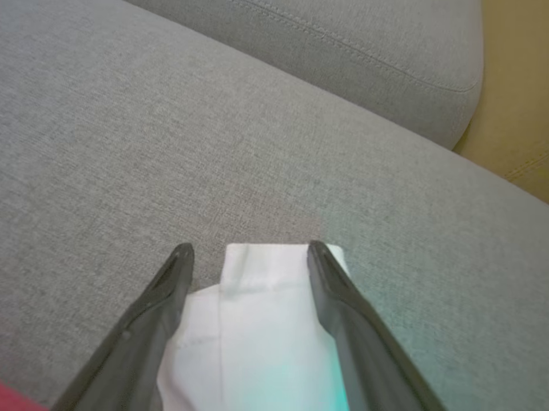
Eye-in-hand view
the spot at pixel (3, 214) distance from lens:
0.094 meters
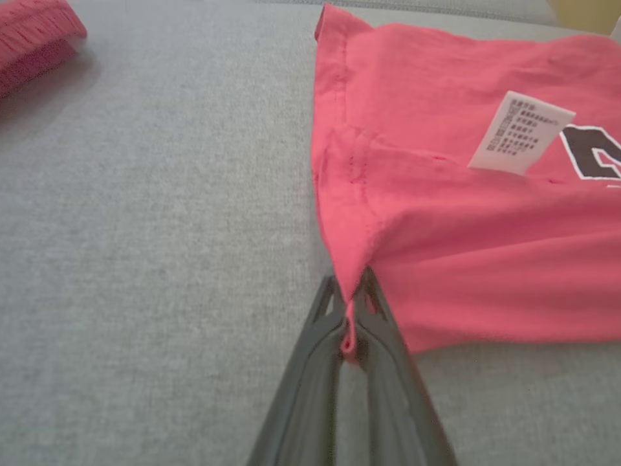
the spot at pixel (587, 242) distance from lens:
0.119 meters
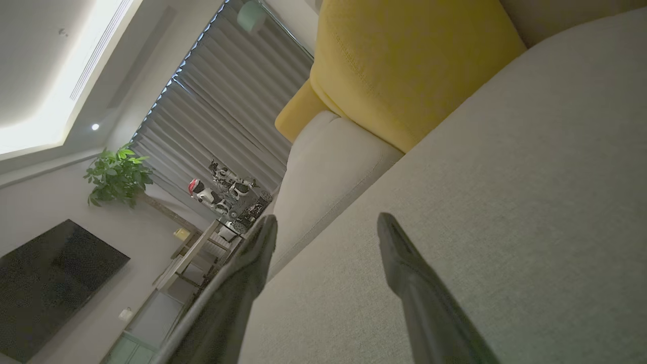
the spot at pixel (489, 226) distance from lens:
0.214 meters
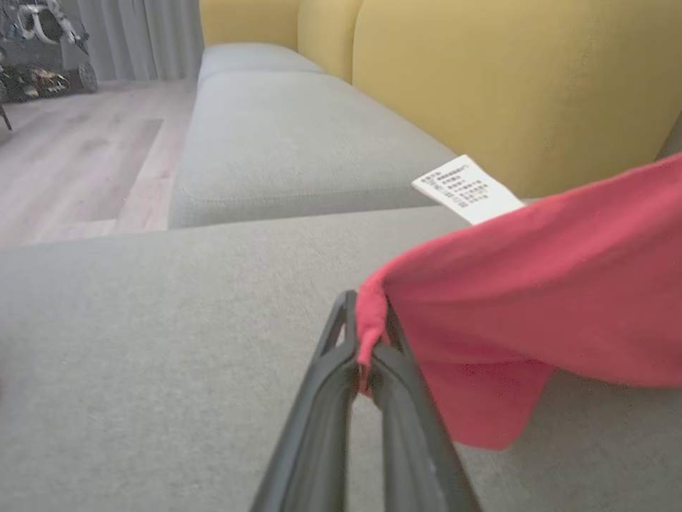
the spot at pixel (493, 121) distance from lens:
0.667 meters
